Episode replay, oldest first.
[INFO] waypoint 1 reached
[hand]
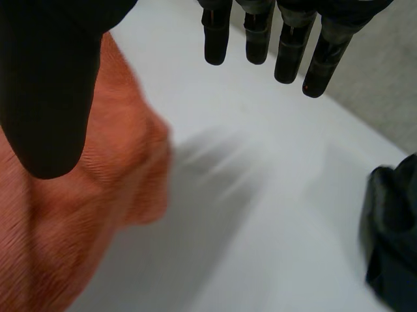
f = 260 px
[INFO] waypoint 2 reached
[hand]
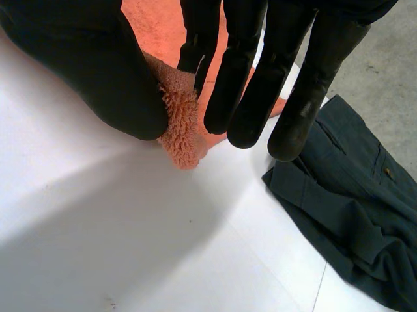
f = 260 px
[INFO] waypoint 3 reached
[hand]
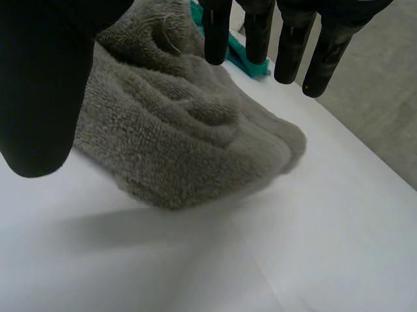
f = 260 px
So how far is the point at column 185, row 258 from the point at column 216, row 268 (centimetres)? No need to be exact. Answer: Just about 2 centimeters.
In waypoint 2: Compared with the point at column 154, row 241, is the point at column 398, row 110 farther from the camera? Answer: yes
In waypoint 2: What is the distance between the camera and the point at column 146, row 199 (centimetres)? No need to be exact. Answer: 18 centimeters.
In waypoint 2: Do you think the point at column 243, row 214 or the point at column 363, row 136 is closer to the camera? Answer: the point at column 243, row 214
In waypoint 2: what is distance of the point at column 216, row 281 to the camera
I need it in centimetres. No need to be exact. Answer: Close to 18 centimeters.
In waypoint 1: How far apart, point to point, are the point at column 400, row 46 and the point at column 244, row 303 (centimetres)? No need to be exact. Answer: 59 centimeters or so.
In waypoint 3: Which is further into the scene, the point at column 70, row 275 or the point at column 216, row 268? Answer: My answer is the point at column 216, row 268.
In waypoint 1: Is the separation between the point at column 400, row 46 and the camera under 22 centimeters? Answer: no
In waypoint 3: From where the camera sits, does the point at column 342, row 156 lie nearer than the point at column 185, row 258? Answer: no
